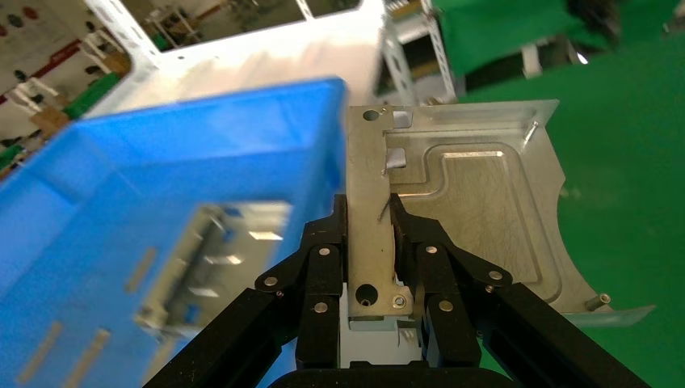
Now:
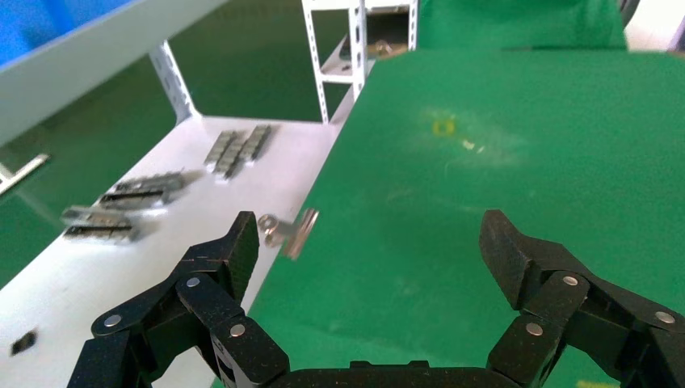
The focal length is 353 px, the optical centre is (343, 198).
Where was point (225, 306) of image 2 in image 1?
on the gripper
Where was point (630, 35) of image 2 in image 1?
out of view
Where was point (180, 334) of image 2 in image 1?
on the gripper
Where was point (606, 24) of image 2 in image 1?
out of view
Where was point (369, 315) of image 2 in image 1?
out of view
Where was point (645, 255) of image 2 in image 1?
out of view
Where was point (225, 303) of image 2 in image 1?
on the gripper
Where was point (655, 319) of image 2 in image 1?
on the gripper
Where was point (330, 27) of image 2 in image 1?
hidden
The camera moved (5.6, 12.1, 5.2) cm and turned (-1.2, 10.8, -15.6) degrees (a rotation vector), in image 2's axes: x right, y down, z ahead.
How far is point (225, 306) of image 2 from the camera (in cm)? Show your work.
Same point in image 1: it moves with the camera, so can't triangulate
Depth ≈ 9.7 cm
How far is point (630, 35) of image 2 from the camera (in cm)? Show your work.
Same point in image 1: out of view, so can't triangulate
Depth ≈ 155.9 cm
